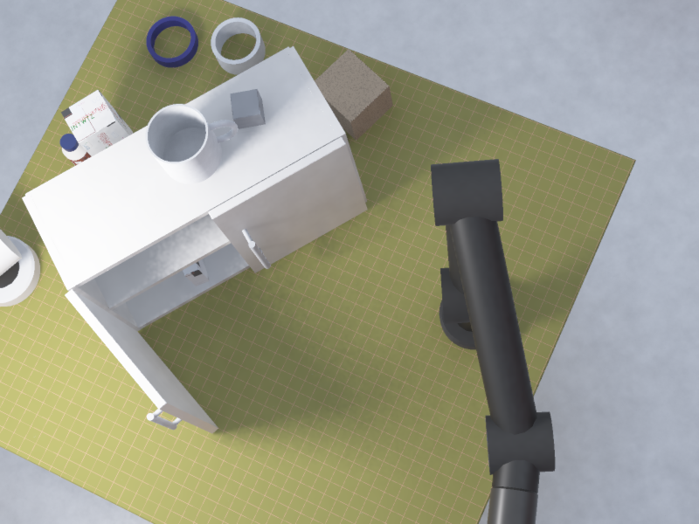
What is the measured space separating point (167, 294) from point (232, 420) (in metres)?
0.251

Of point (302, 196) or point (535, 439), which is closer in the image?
point (535, 439)

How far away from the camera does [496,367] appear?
1.649m

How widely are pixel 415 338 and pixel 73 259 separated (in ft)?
1.947

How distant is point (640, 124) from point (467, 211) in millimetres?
1469

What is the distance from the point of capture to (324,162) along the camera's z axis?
5.583 feet

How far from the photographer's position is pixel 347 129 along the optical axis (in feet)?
6.638

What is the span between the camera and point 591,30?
2988 millimetres

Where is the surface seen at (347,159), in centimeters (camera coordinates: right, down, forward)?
(-0.3, -15.7, 173.9)

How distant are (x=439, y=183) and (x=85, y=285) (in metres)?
0.573

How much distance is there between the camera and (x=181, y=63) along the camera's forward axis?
210.4 centimetres

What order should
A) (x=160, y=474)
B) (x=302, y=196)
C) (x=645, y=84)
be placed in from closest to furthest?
(x=302, y=196) < (x=160, y=474) < (x=645, y=84)

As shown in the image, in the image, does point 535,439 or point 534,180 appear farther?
point 534,180

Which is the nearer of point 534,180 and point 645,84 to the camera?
point 534,180

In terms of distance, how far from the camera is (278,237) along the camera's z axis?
1894 millimetres

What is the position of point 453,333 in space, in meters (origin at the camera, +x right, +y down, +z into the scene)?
(0.174, 0.119, 1.896)

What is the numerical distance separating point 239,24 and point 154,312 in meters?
0.549

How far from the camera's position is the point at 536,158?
1992mm

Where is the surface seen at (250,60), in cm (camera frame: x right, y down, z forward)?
(-17.9, -36.4, 205.5)

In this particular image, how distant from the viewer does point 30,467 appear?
2.863 metres

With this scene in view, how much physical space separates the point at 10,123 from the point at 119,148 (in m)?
1.520

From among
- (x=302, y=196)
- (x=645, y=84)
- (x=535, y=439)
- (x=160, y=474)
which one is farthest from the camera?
(x=645, y=84)

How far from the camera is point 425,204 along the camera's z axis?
1.994 m
